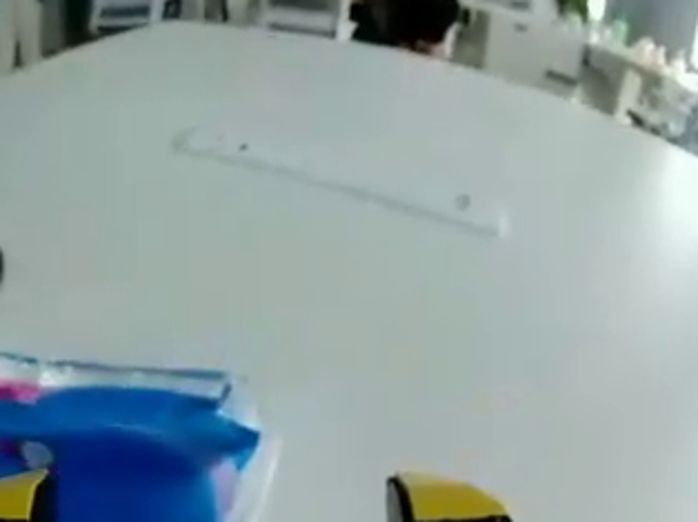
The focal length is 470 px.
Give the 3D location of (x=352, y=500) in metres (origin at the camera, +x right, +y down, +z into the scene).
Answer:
(0.006, 0.097, 0.176)

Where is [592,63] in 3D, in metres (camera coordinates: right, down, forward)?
(1.810, -1.339, 2.810)

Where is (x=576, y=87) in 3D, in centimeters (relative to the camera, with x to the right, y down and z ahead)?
(168.7, -118.1, 291.4)

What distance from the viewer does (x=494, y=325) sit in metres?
0.28

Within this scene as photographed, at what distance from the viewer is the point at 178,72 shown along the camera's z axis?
2.001ft

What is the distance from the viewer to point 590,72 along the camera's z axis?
2840 mm

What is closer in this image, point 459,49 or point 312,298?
point 312,298

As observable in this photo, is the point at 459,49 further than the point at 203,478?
Yes

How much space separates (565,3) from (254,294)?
11.631 feet

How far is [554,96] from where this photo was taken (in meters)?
0.82

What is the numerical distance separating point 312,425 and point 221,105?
41.2 cm

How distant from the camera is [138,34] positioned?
846 millimetres

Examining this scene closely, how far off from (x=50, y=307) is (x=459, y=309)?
240mm

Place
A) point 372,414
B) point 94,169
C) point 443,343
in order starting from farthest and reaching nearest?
point 94,169
point 443,343
point 372,414

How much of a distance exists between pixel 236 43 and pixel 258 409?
77.6cm

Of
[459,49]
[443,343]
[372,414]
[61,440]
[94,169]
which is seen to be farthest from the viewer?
[459,49]

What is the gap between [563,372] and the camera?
255 millimetres

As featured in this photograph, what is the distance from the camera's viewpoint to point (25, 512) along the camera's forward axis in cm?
6.8

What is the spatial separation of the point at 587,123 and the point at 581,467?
677 mm

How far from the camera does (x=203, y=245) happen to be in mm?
292

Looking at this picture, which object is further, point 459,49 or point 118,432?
point 459,49

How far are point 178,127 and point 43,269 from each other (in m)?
0.24

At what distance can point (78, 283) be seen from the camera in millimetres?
244
